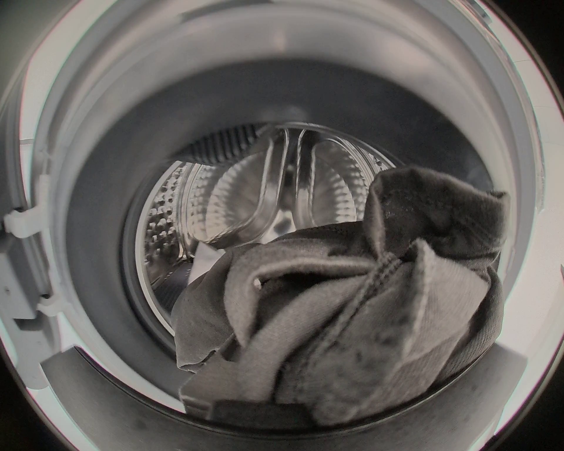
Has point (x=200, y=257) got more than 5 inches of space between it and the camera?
Yep
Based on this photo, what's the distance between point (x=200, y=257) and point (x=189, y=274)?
Approx. 1.6 inches
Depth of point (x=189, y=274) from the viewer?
Approx. 10.9 inches
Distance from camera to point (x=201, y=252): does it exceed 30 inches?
Nope
